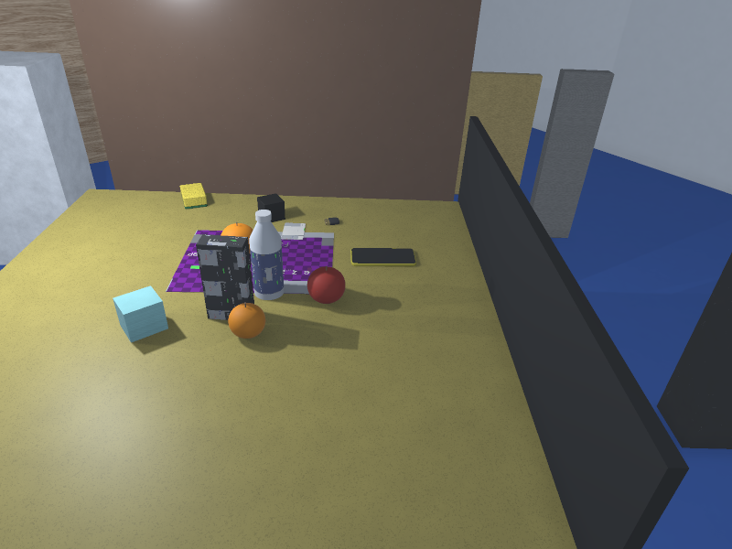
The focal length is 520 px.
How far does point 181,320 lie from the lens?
40.26 inches

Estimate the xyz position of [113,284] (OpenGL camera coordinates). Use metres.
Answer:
(-0.538, -0.021, -1.117)

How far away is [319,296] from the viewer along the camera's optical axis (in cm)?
104.8

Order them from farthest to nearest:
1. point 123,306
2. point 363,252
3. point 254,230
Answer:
point 363,252, point 254,230, point 123,306

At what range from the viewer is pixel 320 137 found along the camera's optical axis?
5.258ft

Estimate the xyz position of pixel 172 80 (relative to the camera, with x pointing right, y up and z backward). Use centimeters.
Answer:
(-55.9, 56.1, -151.0)

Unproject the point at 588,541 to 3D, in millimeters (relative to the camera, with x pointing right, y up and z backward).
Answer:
(271, -324, -636)

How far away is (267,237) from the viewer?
1.016 meters

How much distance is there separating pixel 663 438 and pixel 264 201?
42.06 inches

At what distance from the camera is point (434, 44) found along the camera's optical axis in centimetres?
145.7

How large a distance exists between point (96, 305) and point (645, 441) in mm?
985

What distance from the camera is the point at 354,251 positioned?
125.4cm

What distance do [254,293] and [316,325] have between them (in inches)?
6.51

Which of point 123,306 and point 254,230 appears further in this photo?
point 254,230

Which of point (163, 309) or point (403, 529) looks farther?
point (163, 309)

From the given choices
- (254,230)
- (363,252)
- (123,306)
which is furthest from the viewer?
(363,252)

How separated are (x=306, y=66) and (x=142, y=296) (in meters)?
0.851

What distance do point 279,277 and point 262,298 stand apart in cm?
6.0

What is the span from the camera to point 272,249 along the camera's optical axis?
3.367ft

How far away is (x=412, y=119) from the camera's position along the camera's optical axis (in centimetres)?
157.2

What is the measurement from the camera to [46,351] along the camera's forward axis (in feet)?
3.068

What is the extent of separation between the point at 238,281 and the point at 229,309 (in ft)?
0.238
